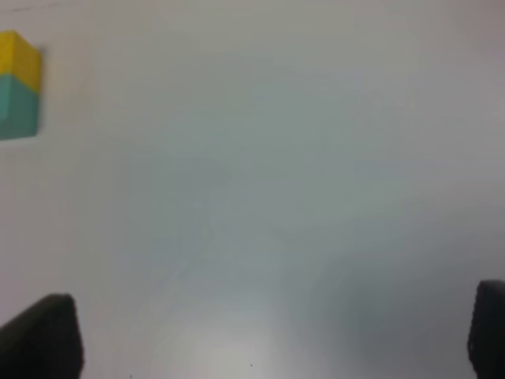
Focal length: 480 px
**Question:** To aim at the joined yellow cube at 21,55, where should the TCP go, across and up or down?
(a) 184 millimeters to the right, then 22 millimeters down
(b) 184 millimeters to the left, then 22 millimeters down
(c) 184 millimeters to the left, then 22 millimeters up
(d) 184 millimeters to the right, then 22 millimeters up
**Answer:** c

**Question:** With 200 millimeters more along my pointing direction, would I still be short of the joined yellow cube at 21,55?
(a) Yes
(b) No
**Answer:** a

